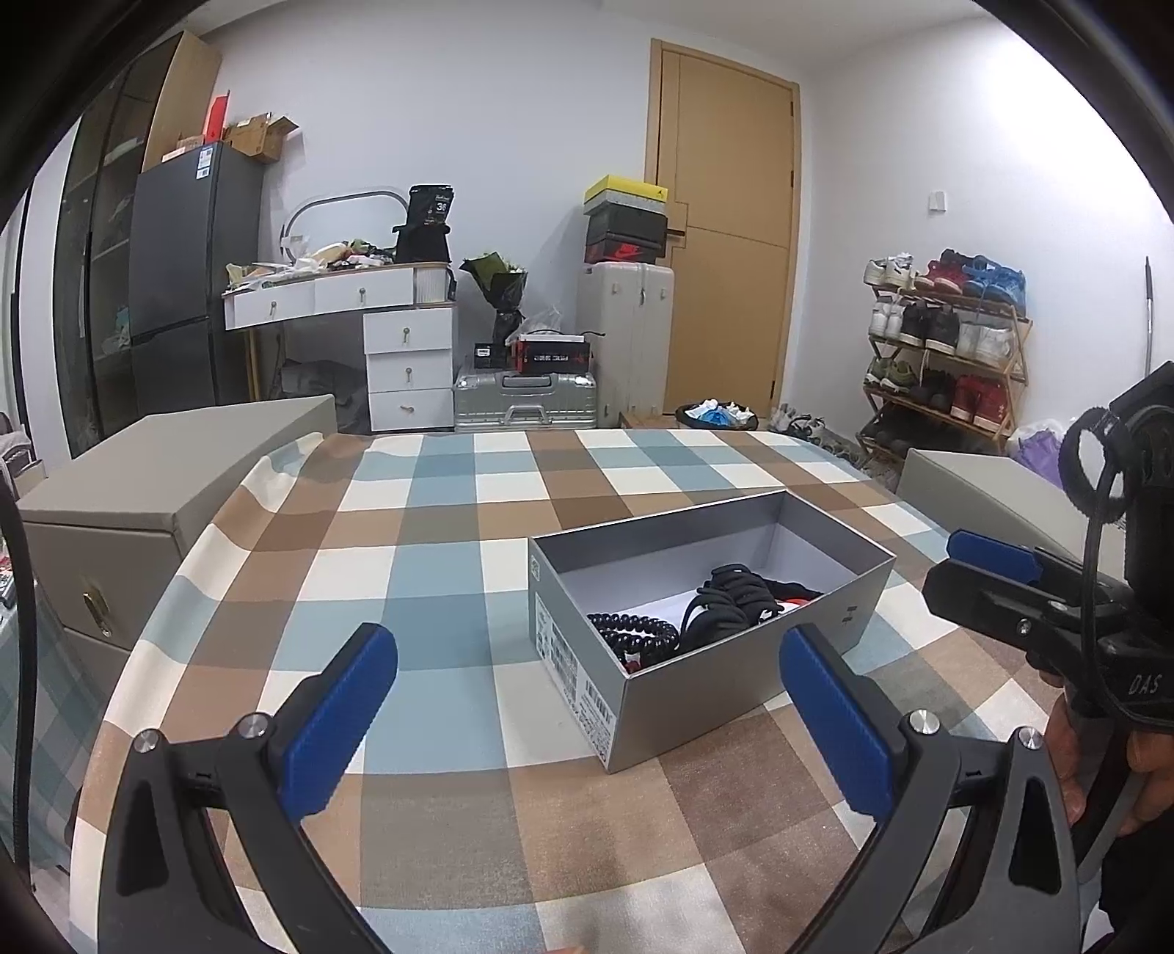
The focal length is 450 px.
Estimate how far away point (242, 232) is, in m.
1.270
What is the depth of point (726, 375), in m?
2.253
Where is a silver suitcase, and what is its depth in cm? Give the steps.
Pixel: (491, 398)
Edge pixels: (454, 399), (596, 396)
Apparent span = √((596 − 454)² + (399 − 396)²) = 142 px
Physical span ≈ 46.3 cm
Distance = focal length × physical span / apparent span = 450 × 46.3 / 142 = 146.7 cm
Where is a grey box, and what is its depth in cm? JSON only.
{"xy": [625, 564], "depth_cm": 24.6}
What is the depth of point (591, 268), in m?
1.623
